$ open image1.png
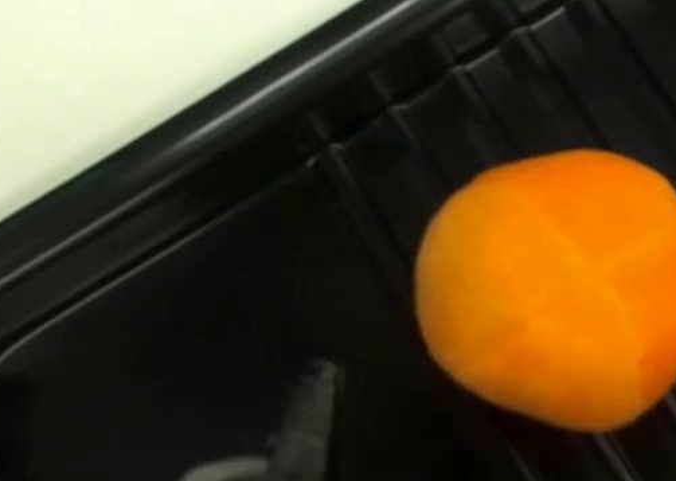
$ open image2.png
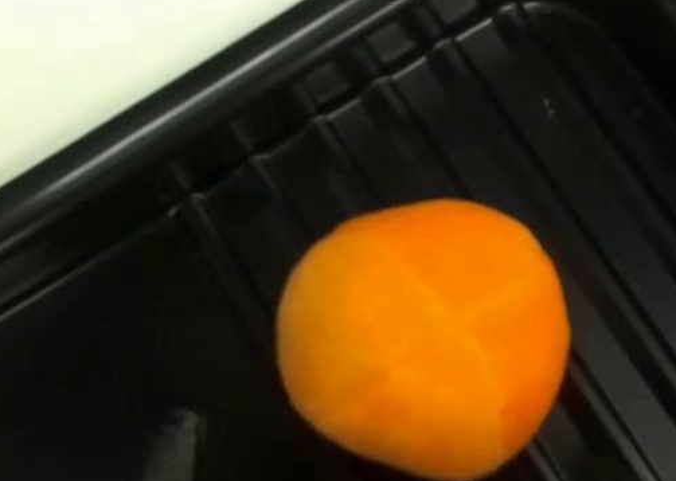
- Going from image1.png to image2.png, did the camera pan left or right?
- Right
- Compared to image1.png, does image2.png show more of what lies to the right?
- Yes
